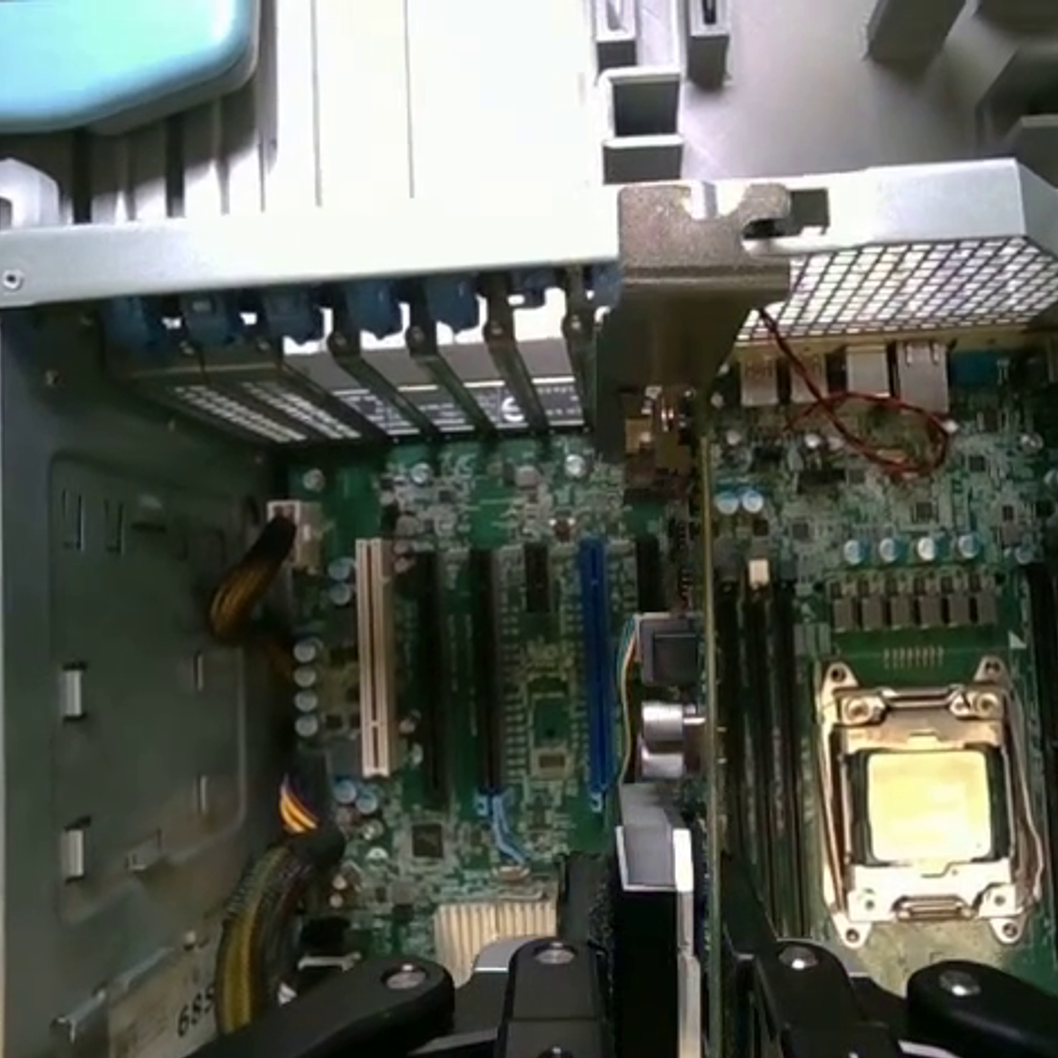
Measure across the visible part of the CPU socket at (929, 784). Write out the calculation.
Actual size ≈ 8.2 cm
Edges: (926, 687), (934, 916)
Apparent size = sqrt((934 - 926)^2 + (916 - 687)^2) = 229 px
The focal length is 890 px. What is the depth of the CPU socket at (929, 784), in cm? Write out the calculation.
Distance = focal length * actual size / apparent size = 890 * 8.2 / 229 = 31.9 cm
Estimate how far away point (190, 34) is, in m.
0.333
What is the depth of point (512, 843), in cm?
32.5
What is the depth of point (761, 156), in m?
0.354
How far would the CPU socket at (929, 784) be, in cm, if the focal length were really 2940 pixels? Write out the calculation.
Distance = focal length * actual size / apparent size = 2940 * 8.2 / 229 = 105.3 cm
